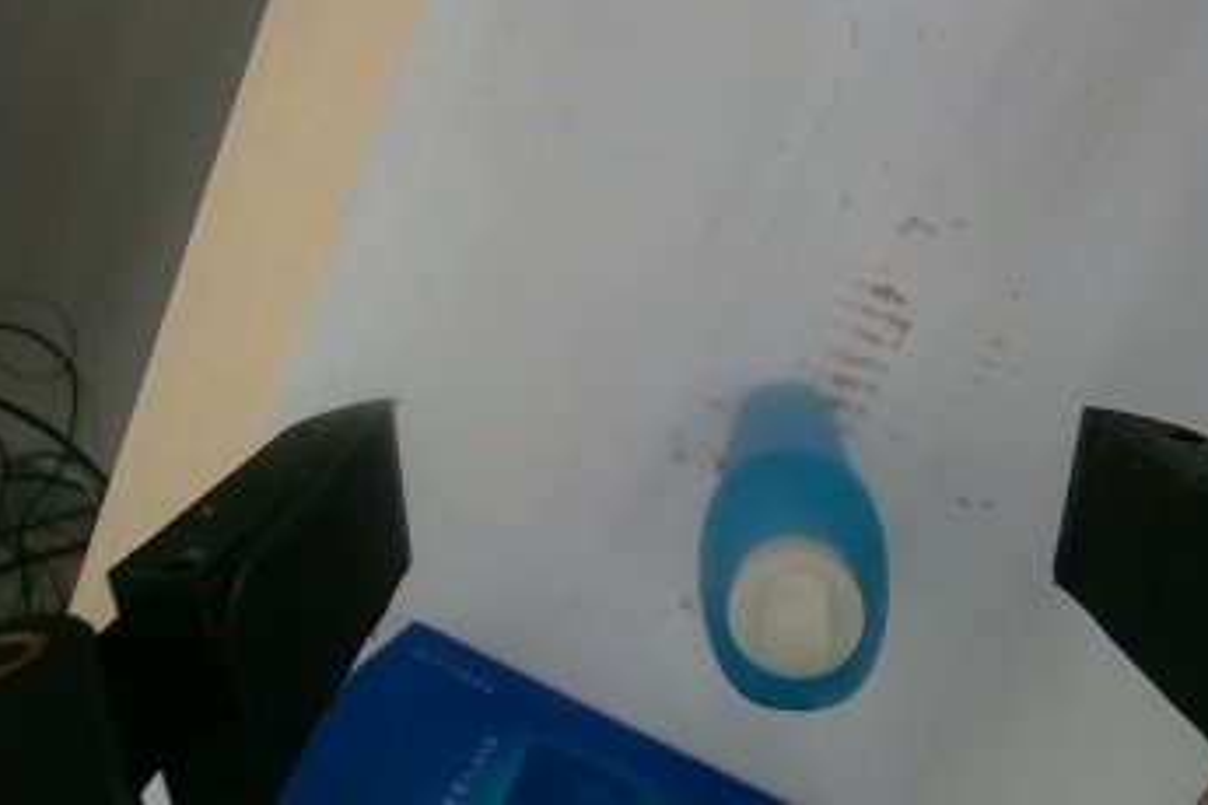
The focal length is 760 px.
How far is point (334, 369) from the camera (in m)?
0.395
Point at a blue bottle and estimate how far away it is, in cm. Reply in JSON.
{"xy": [793, 530], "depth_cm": 20.1}
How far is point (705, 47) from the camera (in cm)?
35.6
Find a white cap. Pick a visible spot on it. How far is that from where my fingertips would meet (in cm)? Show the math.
Where the fingertips would meet: at (716, 436), depth: about 11.4 cm
White cap: at (793, 600), depth: about 18.9 cm
Forward = object depth - fingertip depth = 18.9 - 11.4 = 7.5 cm
Right of the fingertips: about 2.5 cm
Down from the fingertips: about 4.6 cm
Distance = sqrt(forward^2 + right^2 + down^2) = sqrt(7.5^2 + 2.5^2 + 4.6^2) = 9.1 cm
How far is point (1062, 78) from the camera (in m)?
0.342
